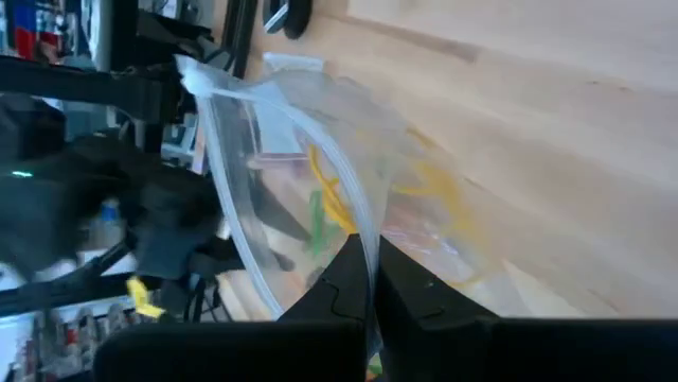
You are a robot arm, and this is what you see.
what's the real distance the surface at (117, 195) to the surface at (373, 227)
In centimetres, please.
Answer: Roughly 23.0 cm in a straight line.
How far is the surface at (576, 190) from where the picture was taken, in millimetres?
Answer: Looks like 211 mm.
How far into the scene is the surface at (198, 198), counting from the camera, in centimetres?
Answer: It's 27.3 cm away.
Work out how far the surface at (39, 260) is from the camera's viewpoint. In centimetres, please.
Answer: It's 20.9 cm away.
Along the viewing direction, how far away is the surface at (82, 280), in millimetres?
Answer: About 588 mm.
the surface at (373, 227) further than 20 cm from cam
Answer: No
